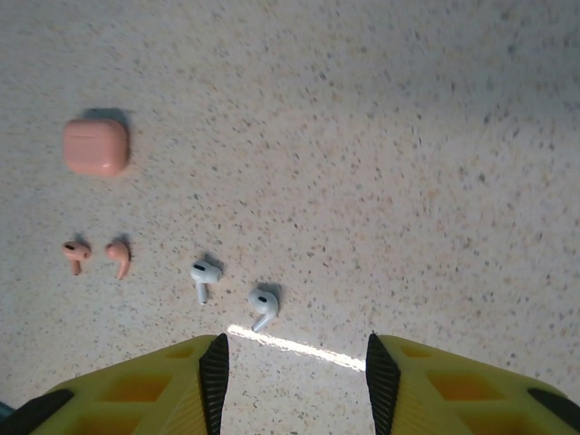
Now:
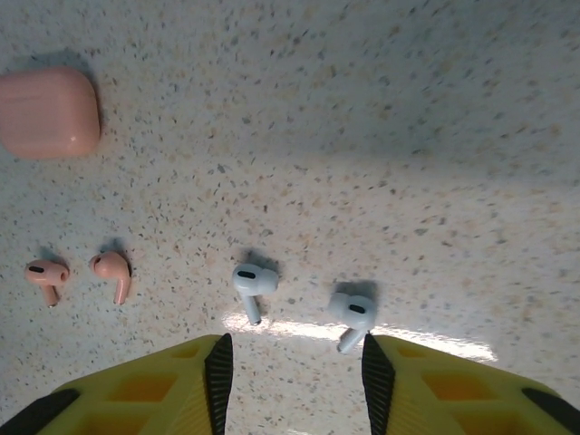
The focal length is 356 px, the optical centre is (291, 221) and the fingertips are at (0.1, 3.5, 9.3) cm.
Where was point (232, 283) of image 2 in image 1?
[190, 272]
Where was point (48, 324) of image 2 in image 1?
[70, 289]
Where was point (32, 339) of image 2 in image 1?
[57, 298]
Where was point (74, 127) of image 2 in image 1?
[109, 158]
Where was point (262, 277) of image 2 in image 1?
[209, 270]
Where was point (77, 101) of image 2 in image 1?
[114, 143]
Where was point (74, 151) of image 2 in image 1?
[107, 173]
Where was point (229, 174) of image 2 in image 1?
[200, 201]
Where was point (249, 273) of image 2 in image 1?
[201, 266]
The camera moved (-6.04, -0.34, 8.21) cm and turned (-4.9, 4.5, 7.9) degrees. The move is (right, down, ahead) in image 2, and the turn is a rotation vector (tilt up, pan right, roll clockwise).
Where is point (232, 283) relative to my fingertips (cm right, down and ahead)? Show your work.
Same point in image 1: (190, 272)
Lens distortion: small
With the camera's turn undone = (190, 272) rotated by (4.9, -4.5, -7.9) degrees = (166, 258)
Parallax in x = 166 - 232 = -66 px
Pixels from centre = 166 - 291 = -125 px
Depth = (focal length * move right - pixels from centre * move ahead) / parallax = (356 * (-6.04) - (-125) * 8.21) / (-66) = (-2150.24 - (-1026.25)) / (-66) = -1123.99 / (-66) = 17.0 cm
Right of the camera = (x - centre x) * depth / focal length = (232 - 291) * 17.0 / 356 = -2.8 cm
Down from the camera = (y - centre y) * depth / focal length = (283 - 221) * 17.0 / 356 = 3.0 cm
Offset = (right, down, depth) - fingertips = (-2.8, 3.0, 17.0) - (0.1, 3.5, 9.3) = (-2.9, -0.5, 7.7) cm
Between the fingers? no
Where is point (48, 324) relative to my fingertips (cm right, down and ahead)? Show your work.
Same point in image 1: (70, 289)
Lens distortion: small
With the camera's turn undone = (70, 289) rotated by (4.9, -4.5, -7.9) degrees = (43, 293)
Parallax in y = 293 - 324 = -31 px
Pixels from centre = 293 - 221 = 72 px
Depth = (focal length * move down - pixels from centre * move ahead) / parallax = (356 * (-0.34) - 72 * 8.21) / (-31) = (-121.04 - 591.12) / (-31) = -712.16 / (-31) = 23.0 cm
Right of the camera ~ -15.9 cm
Down from the camera ~ 6.8 cm
Offset = (right, down, depth) - fingertips = (-15.9, 6.8, 23.0) - (0.1, 3.5, 9.3) = (-16.0, 3.3, 13.7) cm
Between the fingers? no
